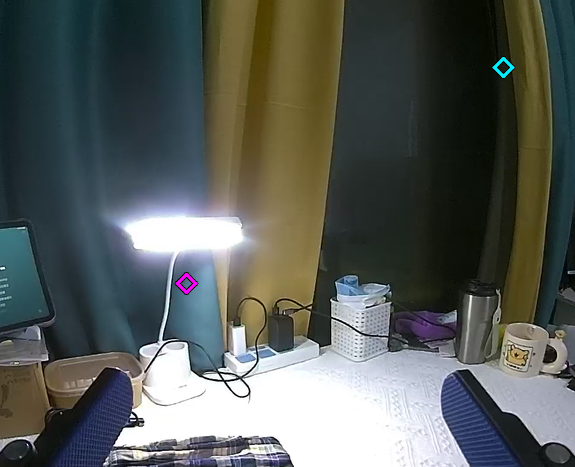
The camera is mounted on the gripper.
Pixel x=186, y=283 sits 22.6 inches from the camera.
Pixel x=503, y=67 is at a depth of 35.7 inches.
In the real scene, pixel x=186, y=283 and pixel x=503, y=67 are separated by 42.4 inches, point to point.
